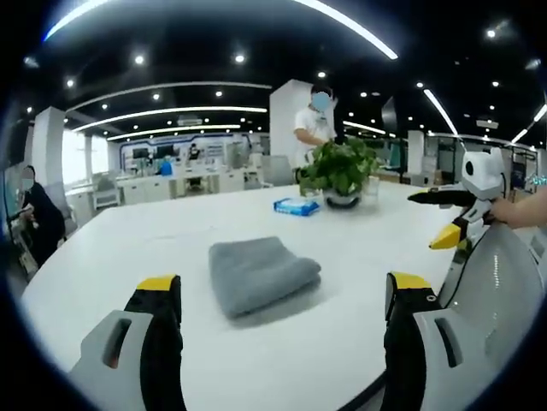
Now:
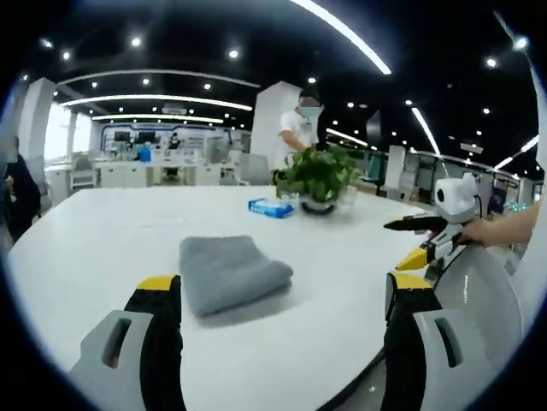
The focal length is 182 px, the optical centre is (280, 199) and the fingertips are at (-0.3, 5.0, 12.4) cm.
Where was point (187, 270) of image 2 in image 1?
[217, 274]
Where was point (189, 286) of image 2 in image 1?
[218, 289]
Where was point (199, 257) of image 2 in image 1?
[227, 261]
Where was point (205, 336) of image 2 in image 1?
[233, 337]
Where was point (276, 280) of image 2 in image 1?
[304, 277]
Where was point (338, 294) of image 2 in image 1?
[366, 286]
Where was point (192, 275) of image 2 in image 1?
[221, 278]
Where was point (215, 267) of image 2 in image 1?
[243, 269]
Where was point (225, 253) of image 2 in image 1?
[252, 255]
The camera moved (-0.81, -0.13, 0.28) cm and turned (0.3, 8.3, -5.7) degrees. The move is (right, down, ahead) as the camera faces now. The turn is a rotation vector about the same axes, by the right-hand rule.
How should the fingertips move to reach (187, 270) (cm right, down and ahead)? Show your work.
Same point in image 1: (217, 274)
Lens distortion: too large to triangulate
Depth by eye ≈ 28.4 cm
Right of the camera ≈ -17.1 cm
Down from the camera ≈ 12.9 cm
Offset = (right, down, depth) − fingertips = (-17.1, 12.9, 28.4) − (-0.3, 5.0, 12.4) = (-16.8, 7.9, 16.0) cm
Would the fingertips close on that exact spot? no
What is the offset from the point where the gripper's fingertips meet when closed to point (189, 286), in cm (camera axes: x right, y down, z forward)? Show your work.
Same point in image 1: (218, 289)
Lens distortion: too large to triangulate
Depth by eye ≈ 25.1 cm
Right of the camera ≈ -15.3 cm
Down from the camera ≈ 14.5 cm
Offset = (right, down, depth) − fingertips = (-15.3, 14.5, 25.1) − (-0.3, 5.0, 12.4) = (-15.0, 9.5, 12.7) cm
Would the fingertips close on that exact spot? no
